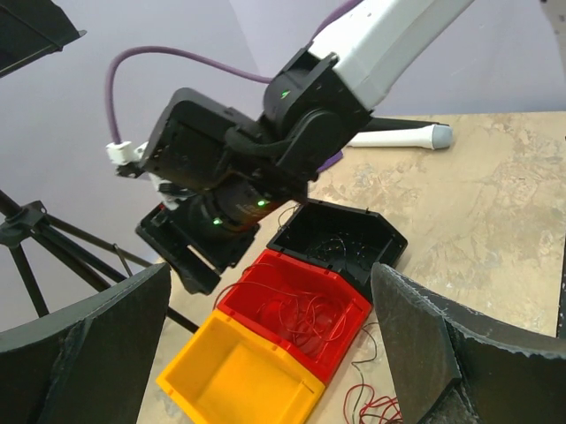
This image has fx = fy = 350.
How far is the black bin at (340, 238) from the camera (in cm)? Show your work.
Physical span ~ 17.5 cm
Edges: (293, 214), (387, 264)
Apparent span = sqrt((387 - 293)**2 + (264 - 214)**2) = 106 px
Depth = focal length * physical span / apparent span = 350 * 17.5 / 106 = 57.8 cm
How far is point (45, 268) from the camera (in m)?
0.63
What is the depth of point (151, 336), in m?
0.12
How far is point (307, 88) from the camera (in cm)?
23.4
